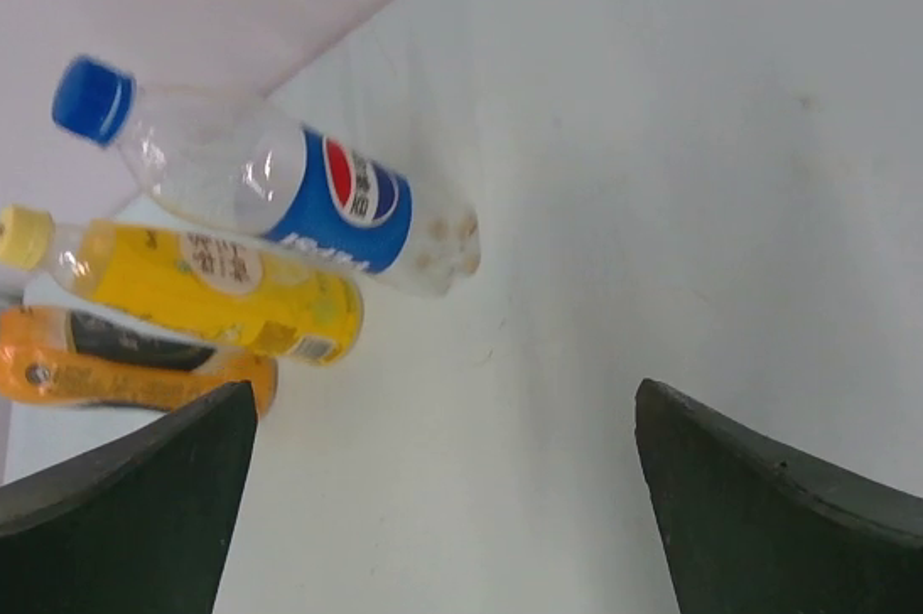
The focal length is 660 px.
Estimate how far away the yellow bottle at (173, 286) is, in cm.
37.8
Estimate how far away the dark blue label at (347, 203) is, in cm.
33.6
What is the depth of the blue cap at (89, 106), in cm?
25.9
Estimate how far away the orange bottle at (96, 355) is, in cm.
41.4
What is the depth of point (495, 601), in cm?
35.7
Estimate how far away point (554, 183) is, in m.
0.387
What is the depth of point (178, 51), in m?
0.546
